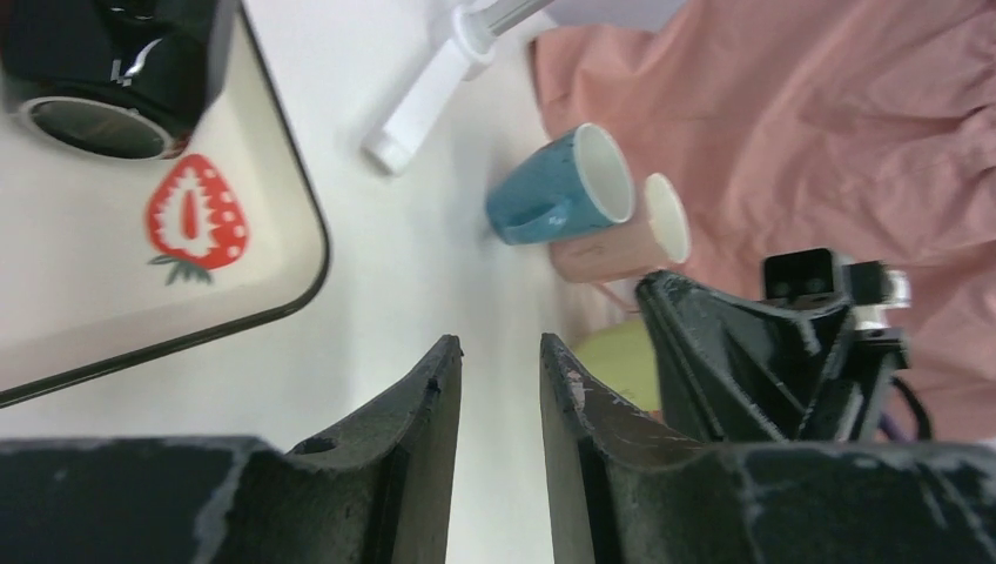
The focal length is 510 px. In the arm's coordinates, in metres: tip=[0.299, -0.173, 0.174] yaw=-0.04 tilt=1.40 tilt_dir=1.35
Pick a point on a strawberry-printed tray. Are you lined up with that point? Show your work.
Strawberry-printed tray: at (163, 253)
Spot straight below the gripper: (258, 417)
Offset right in the image ≈ -0.060 m
Offset up in the image ≈ 0.066 m
Image right, in the arm's axes = (cos(yaw), sin(yaw)) = (cos(-0.04), sin(-0.04)) = (0.999, -0.040)
Image up, in the arm's axes = (-sin(yaw), cos(yaw)) = (0.040, 0.999)
Move = offset right · image right + offset up · image up = -0.060 · (0.999, -0.040) + 0.066 · (0.040, 0.999) = (-0.057, 0.068) m
Goal = tip + move = (0.299, -0.173) + (-0.057, 0.068) = (0.242, -0.105) m
Distance to move = √((-0.057)² + 0.068²) = 0.089 m
Lined up (within 0.02 m)? 0.089 ≥ 0.02, so no
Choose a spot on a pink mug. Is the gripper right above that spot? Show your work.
Pink mug: at (631, 249)
Spot straight below the gripper: (258, 417)
Offset right in the image ≈ 0.245 m
Offset up in the image ≈ 0.162 m
Image right, in the arm's axes = (cos(yaw), sin(yaw)) = (cos(-0.04), sin(-0.04)) = (0.999, -0.040)
Image up, in the arm's axes = (-sin(yaw), cos(yaw)) = (0.040, 0.999)
Move = offset right · image right + offset up · image up = 0.245 · (0.999, -0.040) + 0.162 · (0.040, 0.999) = (0.251, 0.152) m
Goal = tip + move = (0.299, -0.173) + (0.251, 0.152) = (0.550, -0.021) m
Distance to move = √(0.251² + 0.152²) = 0.293 m
Lined up (within 0.02 m)? 0.293 ≥ 0.02, so no
